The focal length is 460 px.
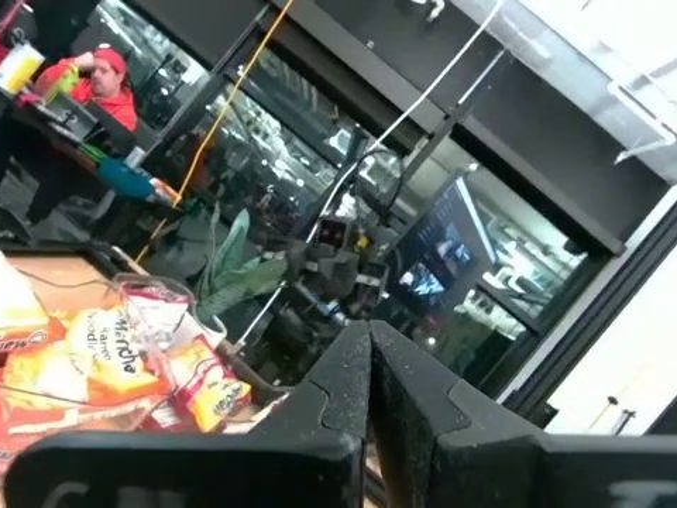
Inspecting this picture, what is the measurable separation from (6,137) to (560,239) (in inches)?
164.84

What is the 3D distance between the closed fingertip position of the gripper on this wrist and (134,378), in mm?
315

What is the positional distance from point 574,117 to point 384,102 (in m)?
1.653

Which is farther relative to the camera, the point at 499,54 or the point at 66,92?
the point at 499,54

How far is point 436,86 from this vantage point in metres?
3.766

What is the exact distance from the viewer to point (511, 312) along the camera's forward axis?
12.521ft

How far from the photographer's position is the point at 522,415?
773 millimetres

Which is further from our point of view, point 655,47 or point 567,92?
point 567,92

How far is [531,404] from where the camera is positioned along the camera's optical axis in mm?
774

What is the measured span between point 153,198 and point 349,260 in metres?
1.913

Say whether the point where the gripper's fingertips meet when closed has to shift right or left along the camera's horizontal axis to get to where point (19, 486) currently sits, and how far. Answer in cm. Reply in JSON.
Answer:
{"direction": "left", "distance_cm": 3.2}

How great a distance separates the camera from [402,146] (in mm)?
3807

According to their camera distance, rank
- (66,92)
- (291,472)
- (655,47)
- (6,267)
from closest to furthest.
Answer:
(291,472) < (6,267) < (66,92) < (655,47)

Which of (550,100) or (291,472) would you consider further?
(550,100)

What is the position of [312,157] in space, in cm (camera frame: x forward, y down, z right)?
(375.0, -79.0, -21.8)

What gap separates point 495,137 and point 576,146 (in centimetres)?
71.8

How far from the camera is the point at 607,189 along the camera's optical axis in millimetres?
4006

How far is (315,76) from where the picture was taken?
3.705 metres

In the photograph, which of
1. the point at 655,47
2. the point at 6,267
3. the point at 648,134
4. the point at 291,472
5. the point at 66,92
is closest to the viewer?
the point at 291,472

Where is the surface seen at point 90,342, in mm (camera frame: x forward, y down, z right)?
(377, 75, -210)

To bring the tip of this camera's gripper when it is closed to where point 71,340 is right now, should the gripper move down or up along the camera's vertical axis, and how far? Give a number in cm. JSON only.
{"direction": "down", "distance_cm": 5.1}

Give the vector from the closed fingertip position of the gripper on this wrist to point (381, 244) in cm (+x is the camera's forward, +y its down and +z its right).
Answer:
(58.4, -3.4, 5.8)

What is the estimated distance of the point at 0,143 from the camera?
2841 mm

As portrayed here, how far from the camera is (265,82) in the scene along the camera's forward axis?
3.687 meters

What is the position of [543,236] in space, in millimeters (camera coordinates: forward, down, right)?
(3929, -148, 1735)

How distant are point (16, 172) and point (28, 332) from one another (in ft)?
10.831

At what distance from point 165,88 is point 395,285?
3.065 meters
